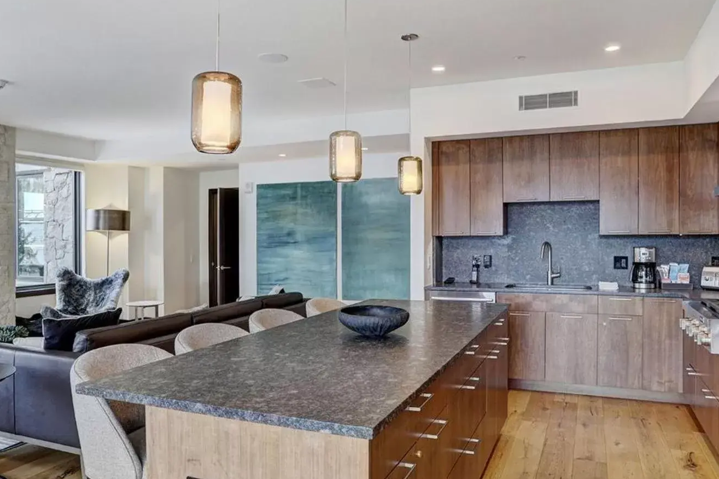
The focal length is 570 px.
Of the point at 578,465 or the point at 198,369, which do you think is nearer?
the point at 198,369

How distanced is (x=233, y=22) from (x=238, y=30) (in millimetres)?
151

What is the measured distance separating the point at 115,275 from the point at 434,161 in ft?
14.0

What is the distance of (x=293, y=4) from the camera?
11.3 feet

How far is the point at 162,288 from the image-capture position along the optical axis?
8743 mm

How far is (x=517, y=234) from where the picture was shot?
5.63m

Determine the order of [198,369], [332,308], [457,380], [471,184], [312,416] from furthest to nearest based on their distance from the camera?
[471,184] > [332,308] > [457,380] > [198,369] > [312,416]

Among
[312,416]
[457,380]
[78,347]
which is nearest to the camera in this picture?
[312,416]

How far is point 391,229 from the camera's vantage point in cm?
735

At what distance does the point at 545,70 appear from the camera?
488 centimetres

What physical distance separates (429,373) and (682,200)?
3946 mm

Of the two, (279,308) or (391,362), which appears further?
(279,308)

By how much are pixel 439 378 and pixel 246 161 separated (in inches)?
254

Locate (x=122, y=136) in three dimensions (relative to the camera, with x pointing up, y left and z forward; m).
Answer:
(1.38, 3.21, 7.64)

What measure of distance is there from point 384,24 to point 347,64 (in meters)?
0.88

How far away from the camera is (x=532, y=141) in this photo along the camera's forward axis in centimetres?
534

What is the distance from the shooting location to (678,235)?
511cm

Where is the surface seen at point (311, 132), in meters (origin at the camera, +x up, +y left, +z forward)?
(1.25, 0.56, 6.70)

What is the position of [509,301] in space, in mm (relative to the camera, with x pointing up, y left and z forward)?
(-543, -1314, 5062)

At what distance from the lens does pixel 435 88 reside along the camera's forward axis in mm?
5362

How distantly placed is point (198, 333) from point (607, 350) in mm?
3559

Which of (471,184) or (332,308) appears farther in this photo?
(471,184)

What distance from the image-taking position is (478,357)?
2.92 m
